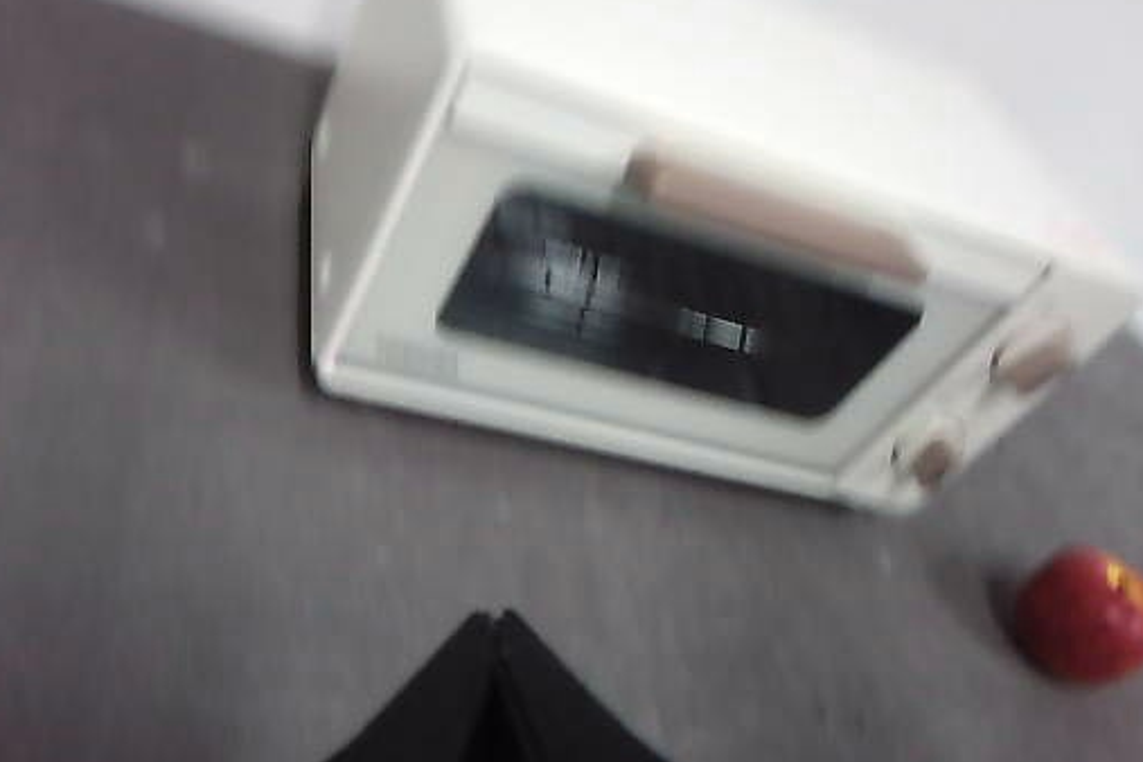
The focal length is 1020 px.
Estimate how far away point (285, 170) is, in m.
0.613
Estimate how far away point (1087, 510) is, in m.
0.745
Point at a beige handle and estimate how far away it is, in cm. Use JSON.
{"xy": [839, 240], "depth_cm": 42.8}
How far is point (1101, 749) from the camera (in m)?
0.570
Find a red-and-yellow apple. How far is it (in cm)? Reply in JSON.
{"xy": [1090, 618], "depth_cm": 57.0}
